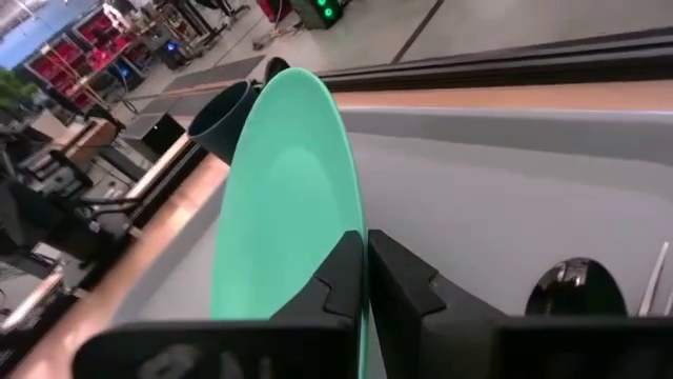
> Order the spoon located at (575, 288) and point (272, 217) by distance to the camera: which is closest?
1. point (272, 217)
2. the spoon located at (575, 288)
2.
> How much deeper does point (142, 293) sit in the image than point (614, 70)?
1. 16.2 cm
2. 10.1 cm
1.
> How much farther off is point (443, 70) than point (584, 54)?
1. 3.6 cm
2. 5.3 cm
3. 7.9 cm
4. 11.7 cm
3.
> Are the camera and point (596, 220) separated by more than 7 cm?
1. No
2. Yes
2.
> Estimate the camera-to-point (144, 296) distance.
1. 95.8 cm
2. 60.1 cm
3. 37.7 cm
3.
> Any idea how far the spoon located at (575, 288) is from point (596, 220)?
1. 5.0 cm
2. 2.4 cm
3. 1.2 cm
1.
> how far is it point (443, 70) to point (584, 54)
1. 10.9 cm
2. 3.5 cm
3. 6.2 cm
1.
